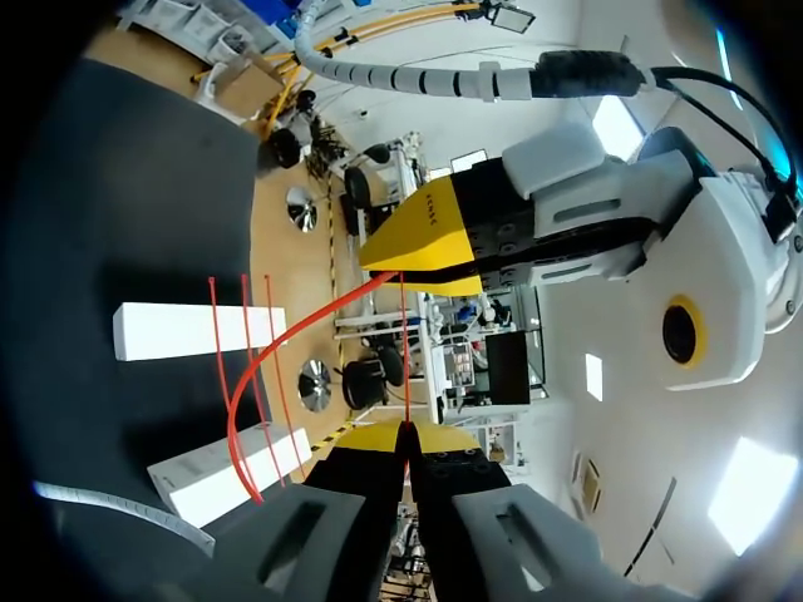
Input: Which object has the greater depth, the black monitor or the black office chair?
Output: The black monitor.
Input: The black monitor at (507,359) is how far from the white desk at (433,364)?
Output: 25.1 inches.
